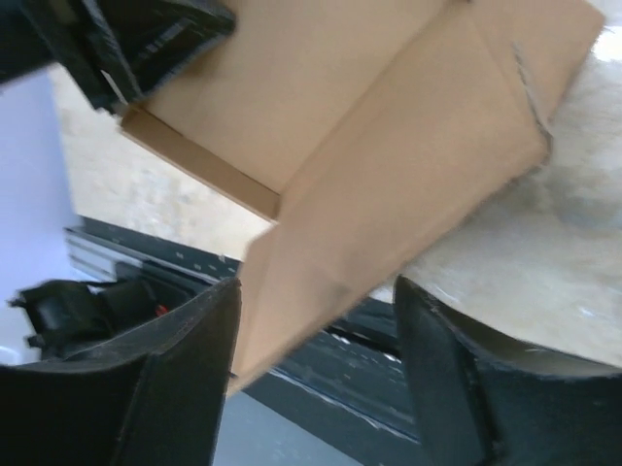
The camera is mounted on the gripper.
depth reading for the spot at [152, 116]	10.8 inches
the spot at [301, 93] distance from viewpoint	10.4 inches
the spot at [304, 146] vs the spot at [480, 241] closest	The spot at [480, 241]
